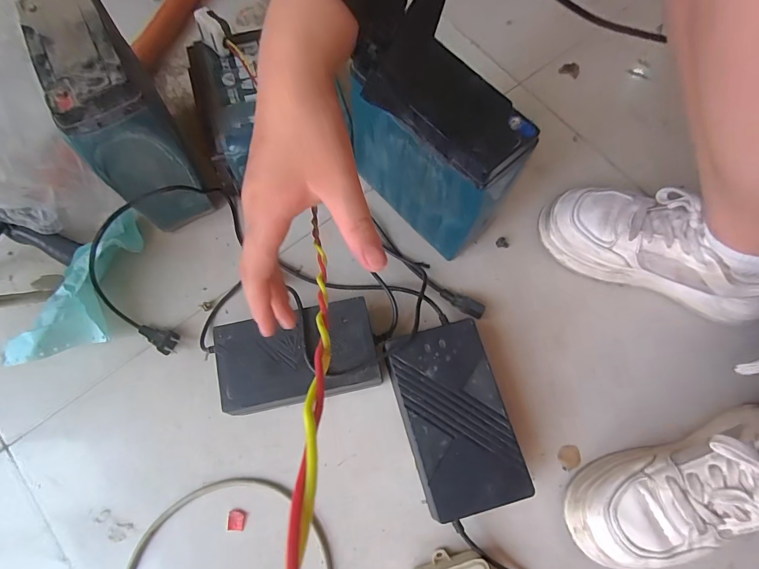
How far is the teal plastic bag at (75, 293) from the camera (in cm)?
43.4
